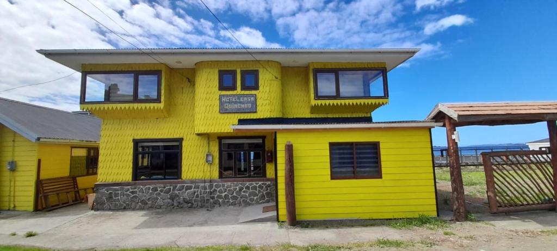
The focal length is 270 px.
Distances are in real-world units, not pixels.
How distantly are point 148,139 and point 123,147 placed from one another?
38.4 inches

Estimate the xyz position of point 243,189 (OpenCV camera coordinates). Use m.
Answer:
(-1.33, 2.43, 10.02)

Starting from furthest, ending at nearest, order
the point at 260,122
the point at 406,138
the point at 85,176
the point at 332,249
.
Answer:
the point at 85,176 → the point at 260,122 → the point at 406,138 → the point at 332,249

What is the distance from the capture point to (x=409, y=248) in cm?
550

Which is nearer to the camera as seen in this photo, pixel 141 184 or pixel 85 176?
pixel 141 184

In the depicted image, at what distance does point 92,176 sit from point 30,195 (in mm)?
2961

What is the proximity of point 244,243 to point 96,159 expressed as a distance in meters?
11.2

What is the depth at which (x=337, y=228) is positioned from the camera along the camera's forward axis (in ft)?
22.6

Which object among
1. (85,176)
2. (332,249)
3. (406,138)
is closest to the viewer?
(332,249)

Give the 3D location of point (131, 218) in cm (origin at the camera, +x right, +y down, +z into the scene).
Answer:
(-482, 305, 869)

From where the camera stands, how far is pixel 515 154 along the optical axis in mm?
7711

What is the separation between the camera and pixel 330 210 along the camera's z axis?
7.53 metres

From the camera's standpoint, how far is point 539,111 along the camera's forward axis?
7.33 metres

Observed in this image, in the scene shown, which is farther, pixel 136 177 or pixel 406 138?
pixel 136 177

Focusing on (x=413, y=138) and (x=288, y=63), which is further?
(x=288, y=63)

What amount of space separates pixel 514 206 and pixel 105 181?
1352 centimetres

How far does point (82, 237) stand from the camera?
267 inches

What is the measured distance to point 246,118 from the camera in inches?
379

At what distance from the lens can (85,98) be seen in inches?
375

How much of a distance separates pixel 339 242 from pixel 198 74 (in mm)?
7441

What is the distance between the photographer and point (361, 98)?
1001 centimetres

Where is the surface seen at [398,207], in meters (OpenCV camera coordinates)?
(3.43, 2.34, 7.59)

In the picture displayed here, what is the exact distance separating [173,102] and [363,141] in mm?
7259
